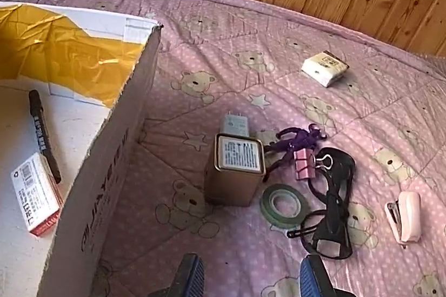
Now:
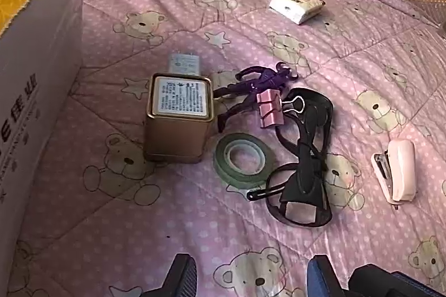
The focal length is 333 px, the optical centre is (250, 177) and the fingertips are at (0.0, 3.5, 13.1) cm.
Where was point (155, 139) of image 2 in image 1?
[217, 186]
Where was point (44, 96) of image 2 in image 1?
[129, 145]
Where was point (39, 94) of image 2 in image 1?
[127, 144]
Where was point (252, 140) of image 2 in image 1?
[290, 190]
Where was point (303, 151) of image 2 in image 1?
[331, 200]
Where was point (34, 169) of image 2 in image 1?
[116, 203]
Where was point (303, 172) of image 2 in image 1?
[330, 217]
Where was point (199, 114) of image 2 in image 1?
[254, 169]
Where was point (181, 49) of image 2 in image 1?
[231, 109]
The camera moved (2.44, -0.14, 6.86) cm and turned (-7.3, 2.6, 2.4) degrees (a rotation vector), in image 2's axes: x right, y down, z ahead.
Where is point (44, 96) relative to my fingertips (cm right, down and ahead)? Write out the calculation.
In image 1: (129, 145)
Lens distortion: too large to triangulate
Estimated depth ~ 19.2 cm
Right of the camera ~ -14.1 cm
Down from the camera ~ -5.5 cm
From the fingertips = (right, down, depth) - fingertips = (-14.1, -5.5, 19.2) - (0.0, 3.5, 13.1) = (-14.1, -9.0, 6.1) cm
If I closed now, would that point be between the fingertips? no
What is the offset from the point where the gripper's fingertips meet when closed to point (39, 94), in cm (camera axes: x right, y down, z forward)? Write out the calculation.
In image 1: (127, 144)
Lens distortion: too large to triangulate
Estimated depth ~ 18.2 cm
Right of the camera ~ -13.9 cm
Down from the camera ~ -5.4 cm
From the fingertips = (right, down, depth) - fingertips = (-13.9, -5.4, 18.2) - (0.0, 3.5, 13.1) = (-13.9, -8.9, 5.1) cm
If I closed now, would that point be between the fingertips? no
